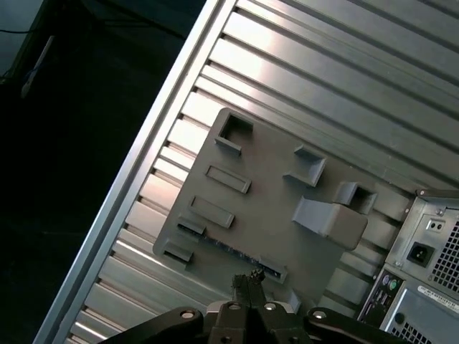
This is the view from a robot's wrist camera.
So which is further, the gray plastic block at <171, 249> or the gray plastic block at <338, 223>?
The farther one is the gray plastic block at <171, 249>.
